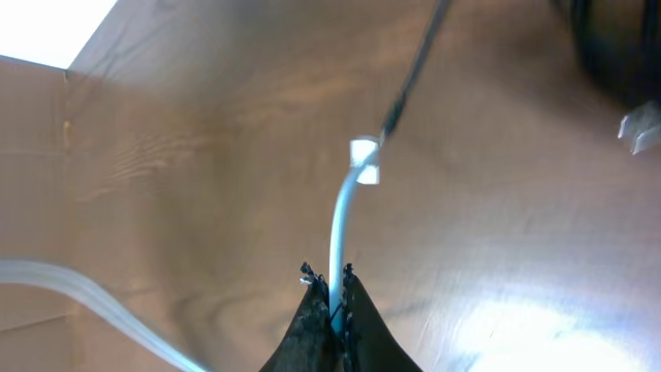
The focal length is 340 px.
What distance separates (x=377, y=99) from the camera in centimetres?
26.4

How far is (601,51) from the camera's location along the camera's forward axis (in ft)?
0.576

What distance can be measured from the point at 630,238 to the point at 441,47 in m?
0.156

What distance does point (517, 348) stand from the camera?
0.660ft

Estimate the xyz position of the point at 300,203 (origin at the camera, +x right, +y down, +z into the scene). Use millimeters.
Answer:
(-26, 17, 318)

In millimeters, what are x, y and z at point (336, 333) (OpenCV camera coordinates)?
(2, 29, 66)

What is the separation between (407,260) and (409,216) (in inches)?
1.30

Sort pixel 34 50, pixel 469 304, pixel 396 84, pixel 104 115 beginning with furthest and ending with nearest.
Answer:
1. pixel 34 50
2. pixel 104 115
3. pixel 396 84
4. pixel 469 304

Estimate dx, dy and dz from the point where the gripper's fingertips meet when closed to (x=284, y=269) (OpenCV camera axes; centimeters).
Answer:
(-4.2, 4.9, 23.7)

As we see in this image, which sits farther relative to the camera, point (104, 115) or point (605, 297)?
point (104, 115)

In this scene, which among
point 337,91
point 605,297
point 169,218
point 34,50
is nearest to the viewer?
point 605,297

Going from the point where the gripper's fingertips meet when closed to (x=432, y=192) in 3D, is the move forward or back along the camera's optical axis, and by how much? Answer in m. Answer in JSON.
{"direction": "forward", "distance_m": 0.141}

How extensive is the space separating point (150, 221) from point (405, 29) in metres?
0.472

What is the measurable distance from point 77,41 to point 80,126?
186 millimetres

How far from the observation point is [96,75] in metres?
0.688

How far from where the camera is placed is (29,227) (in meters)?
0.758

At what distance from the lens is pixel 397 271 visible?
0.253 metres

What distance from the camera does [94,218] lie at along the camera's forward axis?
70.4 centimetres

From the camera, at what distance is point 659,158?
0.162m

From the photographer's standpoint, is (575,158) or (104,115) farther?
(104,115)

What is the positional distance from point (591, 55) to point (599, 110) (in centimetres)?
3.0

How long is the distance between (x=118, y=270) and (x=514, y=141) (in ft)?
2.232

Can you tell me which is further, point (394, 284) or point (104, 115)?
point (104, 115)

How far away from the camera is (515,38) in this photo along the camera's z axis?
0.660 ft

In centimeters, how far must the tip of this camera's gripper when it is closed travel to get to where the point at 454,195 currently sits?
15.9

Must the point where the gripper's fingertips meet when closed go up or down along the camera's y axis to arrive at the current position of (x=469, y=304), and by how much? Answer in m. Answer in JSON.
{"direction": "down", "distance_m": 0.044}

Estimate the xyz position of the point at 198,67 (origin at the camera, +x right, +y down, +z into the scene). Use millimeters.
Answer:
(-166, -151, 432)
